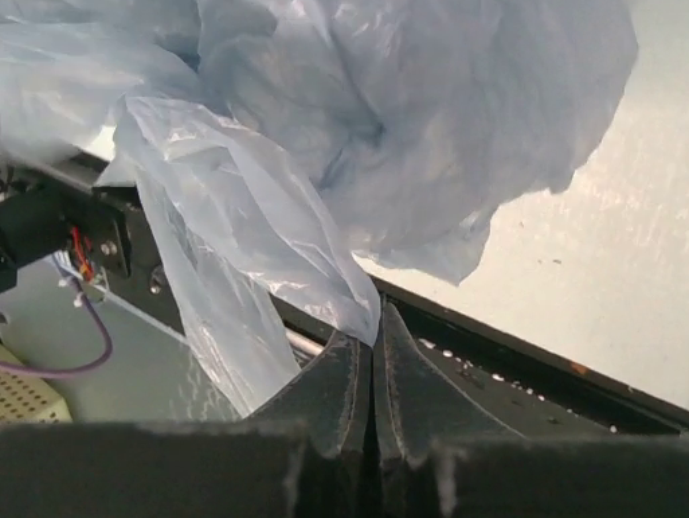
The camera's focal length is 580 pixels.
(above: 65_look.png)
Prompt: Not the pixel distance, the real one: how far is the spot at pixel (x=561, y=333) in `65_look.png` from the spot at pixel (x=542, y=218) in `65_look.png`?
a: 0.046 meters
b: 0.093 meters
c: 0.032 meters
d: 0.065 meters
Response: d: 0.065 meters

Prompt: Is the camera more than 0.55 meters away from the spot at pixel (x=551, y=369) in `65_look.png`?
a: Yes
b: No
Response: b: No

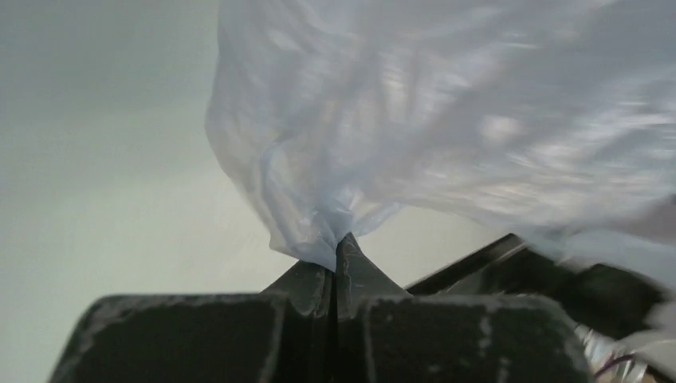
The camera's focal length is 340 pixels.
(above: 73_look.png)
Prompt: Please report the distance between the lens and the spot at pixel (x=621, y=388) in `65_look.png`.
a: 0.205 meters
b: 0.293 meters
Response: b: 0.293 meters

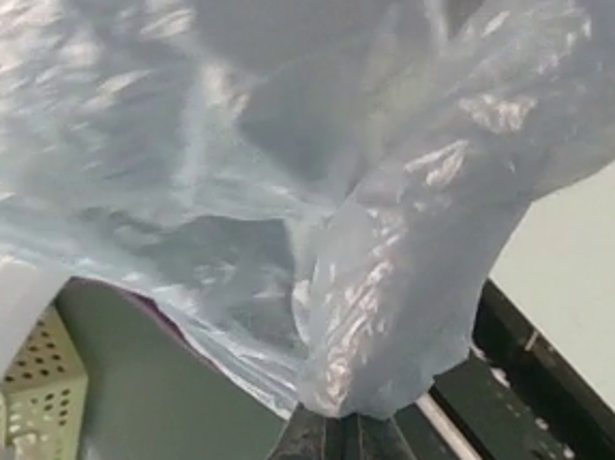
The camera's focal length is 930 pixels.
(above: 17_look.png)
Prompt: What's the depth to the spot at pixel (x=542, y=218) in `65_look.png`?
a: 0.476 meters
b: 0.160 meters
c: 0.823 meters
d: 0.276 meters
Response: d: 0.276 meters

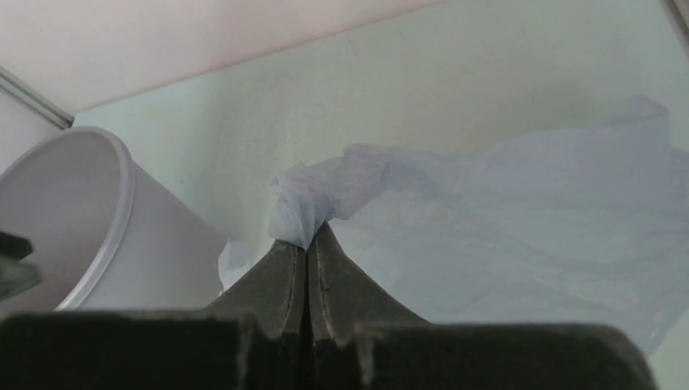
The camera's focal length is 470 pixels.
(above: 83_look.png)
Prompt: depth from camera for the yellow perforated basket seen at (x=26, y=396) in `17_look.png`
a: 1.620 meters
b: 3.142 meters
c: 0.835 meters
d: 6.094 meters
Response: c: 0.835 meters

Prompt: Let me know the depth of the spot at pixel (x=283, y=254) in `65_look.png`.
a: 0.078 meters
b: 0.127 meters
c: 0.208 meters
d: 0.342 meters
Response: b: 0.127 meters

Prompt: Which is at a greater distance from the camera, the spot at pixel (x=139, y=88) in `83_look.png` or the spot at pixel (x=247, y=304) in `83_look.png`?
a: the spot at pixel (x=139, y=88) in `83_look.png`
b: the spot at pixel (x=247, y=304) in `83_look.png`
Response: a: the spot at pixel (x=139, y=88) in `83_look.png`

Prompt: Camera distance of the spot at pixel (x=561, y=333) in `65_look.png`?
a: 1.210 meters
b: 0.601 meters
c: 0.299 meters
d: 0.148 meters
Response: c: 0.299 meters

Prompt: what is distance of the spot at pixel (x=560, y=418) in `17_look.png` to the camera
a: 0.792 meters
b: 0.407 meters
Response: b: 0.407 meters

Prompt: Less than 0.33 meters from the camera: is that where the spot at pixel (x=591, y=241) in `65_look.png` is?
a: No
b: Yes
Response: b: Yes

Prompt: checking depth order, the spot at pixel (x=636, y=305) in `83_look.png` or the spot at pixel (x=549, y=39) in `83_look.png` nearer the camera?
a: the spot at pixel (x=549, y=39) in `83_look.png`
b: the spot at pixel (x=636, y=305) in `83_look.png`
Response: b: the spot at pixel (x=636, y=305) in `83_look.png`

